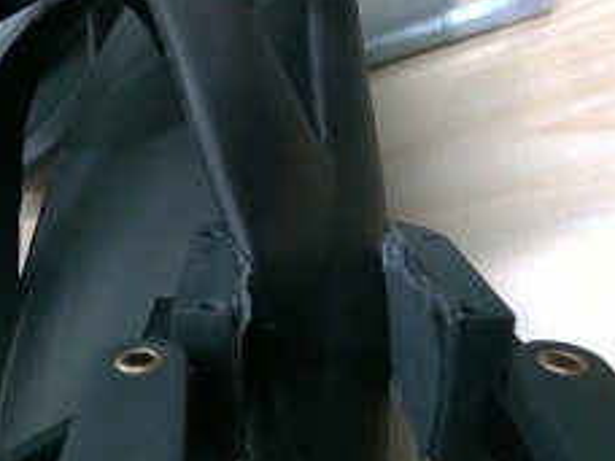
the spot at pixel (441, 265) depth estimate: 8.6 cm
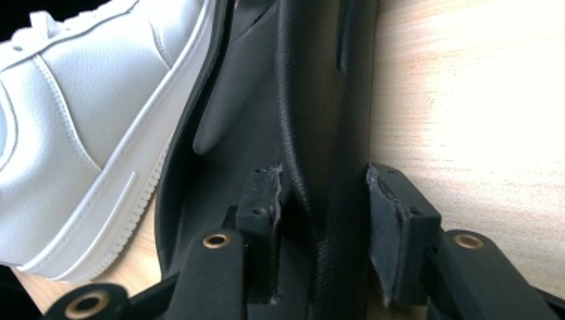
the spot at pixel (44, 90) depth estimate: 18.2 cm
